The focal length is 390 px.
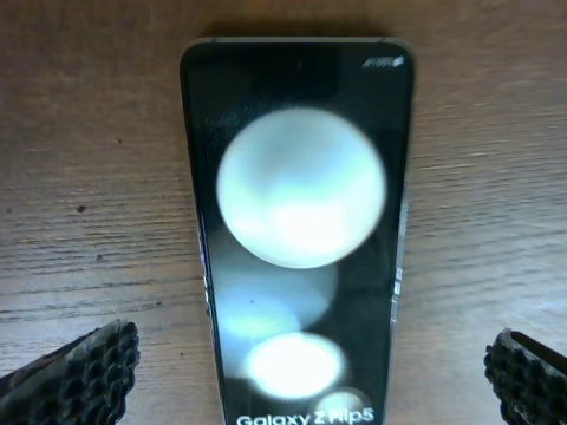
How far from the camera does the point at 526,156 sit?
0.441 ft

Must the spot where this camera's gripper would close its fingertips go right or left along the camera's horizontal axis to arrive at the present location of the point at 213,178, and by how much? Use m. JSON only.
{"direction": "left", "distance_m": 0.032}

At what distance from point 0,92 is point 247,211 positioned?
0.291ft

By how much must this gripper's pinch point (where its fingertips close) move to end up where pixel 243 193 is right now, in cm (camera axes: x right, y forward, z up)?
(-2.2, 3.9, 4.1)

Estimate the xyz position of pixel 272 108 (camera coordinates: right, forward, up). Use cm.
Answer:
(-0.3, 12.3, 3.3)

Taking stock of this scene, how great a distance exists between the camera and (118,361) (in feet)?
0.302

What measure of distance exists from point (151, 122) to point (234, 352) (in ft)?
0.309

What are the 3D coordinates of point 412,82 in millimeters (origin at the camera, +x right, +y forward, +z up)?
(42, 120, 42)

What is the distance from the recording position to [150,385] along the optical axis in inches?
6.86

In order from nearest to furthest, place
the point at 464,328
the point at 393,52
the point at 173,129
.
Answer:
the point at 393,52, the point at 173,129, the point at 464,328

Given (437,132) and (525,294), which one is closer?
(437,132)

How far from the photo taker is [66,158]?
141mm

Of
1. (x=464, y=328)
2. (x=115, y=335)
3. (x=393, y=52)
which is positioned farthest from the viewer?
(x=464, y=328)

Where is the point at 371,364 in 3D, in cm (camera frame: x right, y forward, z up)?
(3.7, 15.9, -6.4)

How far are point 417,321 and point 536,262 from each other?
0.055 meters

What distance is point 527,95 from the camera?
0.418 feet

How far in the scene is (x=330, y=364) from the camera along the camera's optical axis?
159mm

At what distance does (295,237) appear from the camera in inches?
5.45

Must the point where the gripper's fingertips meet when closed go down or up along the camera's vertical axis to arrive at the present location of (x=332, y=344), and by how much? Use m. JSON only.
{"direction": "down", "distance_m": 0.020}

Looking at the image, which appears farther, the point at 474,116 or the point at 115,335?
the point at 474,116

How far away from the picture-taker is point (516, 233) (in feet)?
0.474

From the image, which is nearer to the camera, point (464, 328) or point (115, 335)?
point (115, 335)

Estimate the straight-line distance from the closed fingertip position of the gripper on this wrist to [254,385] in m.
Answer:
0.082

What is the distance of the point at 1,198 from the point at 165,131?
6.5 cm

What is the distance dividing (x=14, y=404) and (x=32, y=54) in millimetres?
111

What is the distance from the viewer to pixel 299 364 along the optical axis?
0.522 feet

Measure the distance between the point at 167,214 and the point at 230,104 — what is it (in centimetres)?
4.9
